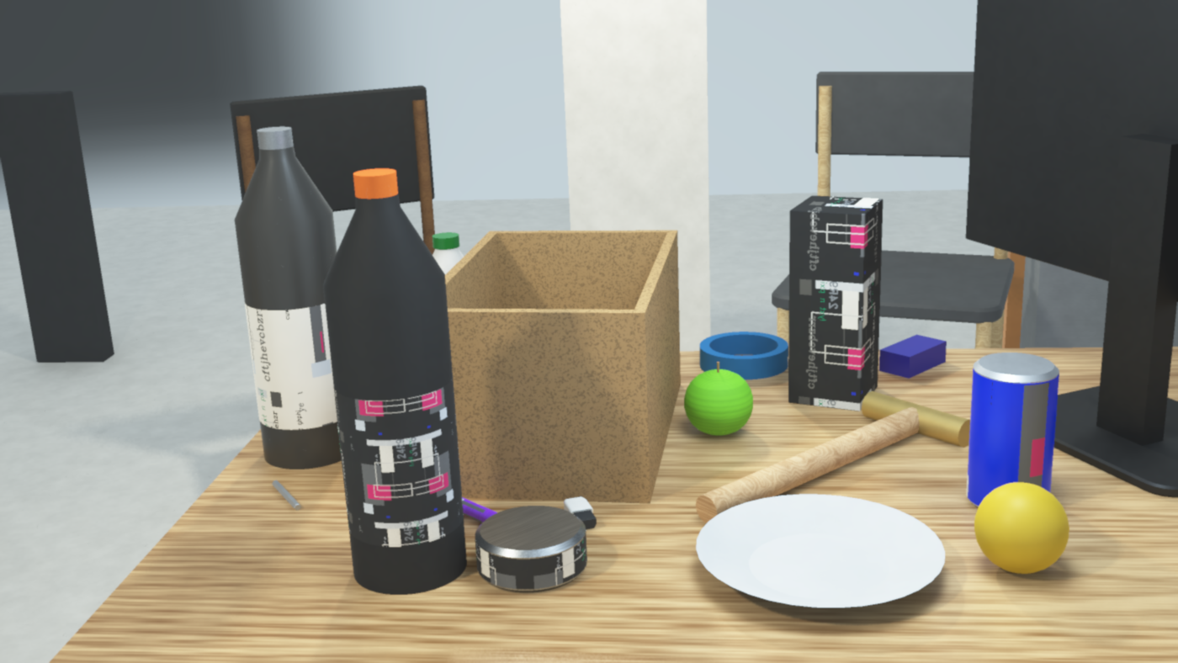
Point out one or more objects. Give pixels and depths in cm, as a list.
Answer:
- ball [1021,527]: 90.8 cm
- plate [820,550]: 98.0 cm

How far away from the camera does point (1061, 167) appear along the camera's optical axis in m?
1.21

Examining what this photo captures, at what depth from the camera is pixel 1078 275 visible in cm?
267.6

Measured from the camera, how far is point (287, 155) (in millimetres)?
1130

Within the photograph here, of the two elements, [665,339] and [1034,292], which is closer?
[665,339]

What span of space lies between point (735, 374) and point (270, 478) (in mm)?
446

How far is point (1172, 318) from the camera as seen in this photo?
1106mm

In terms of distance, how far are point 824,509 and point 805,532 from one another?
0.094 ft

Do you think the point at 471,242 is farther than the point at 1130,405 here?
Yes

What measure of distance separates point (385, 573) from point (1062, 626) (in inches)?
19.00

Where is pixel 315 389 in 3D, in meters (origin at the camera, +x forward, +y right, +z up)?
(1.166, -0.252, -0.053)

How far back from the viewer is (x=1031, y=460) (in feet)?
3.32

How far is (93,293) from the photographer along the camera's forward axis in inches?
145.75

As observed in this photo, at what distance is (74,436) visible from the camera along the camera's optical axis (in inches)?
125.65

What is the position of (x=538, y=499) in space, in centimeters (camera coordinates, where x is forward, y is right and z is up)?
(109.8, -4.4, -14.5)

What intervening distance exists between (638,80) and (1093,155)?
1.61 metres

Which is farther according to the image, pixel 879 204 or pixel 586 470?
pixel 879 204

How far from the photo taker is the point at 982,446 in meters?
1.02
